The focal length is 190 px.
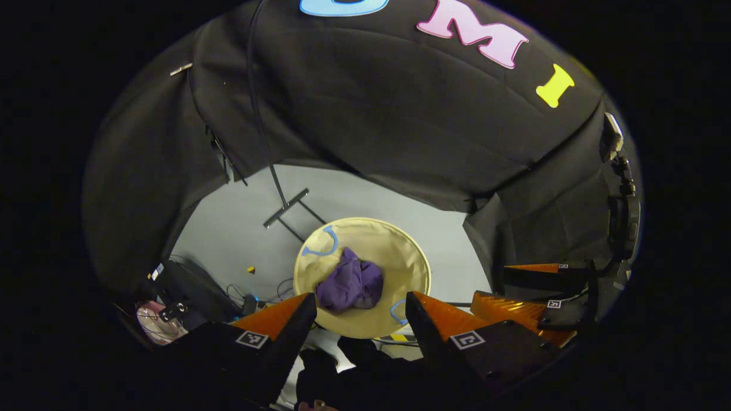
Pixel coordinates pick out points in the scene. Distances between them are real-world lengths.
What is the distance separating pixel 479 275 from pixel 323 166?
103.3cm

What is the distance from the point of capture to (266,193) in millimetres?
855

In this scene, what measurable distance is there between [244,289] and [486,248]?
112.2 centimetres

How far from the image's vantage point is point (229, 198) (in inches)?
33.55

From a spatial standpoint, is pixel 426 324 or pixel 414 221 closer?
pixel 426 324

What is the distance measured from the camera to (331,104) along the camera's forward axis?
0.571 meters

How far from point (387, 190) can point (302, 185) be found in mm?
415

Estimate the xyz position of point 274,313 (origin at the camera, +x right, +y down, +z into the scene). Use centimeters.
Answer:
(-6.1, 8.2, 9.6)

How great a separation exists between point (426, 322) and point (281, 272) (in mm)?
718

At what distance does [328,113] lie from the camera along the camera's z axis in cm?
61.0

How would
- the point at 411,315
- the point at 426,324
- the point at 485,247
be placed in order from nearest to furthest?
1. the point at 426,324
2. the point at 411,315
3. the point at 485,247

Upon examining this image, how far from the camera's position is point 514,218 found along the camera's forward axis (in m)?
0.574

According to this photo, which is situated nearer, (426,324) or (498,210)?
(426,324)

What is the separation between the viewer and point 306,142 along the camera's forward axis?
77.7 centimetres

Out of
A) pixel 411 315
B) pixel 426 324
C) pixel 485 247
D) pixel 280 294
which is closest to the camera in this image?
pixel 426 324

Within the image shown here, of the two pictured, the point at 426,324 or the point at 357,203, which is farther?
the point at 357,203

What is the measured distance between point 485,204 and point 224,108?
1.260m

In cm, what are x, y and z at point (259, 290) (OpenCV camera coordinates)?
(-43.2, 39.2, 61.0)

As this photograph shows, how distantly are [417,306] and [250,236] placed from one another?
33.13 inches

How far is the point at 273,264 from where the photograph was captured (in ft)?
2.211

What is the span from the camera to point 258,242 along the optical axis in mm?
723

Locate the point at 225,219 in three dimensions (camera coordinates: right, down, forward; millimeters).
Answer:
(-725, 77, 779)

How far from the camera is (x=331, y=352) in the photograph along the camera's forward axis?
46.0cm
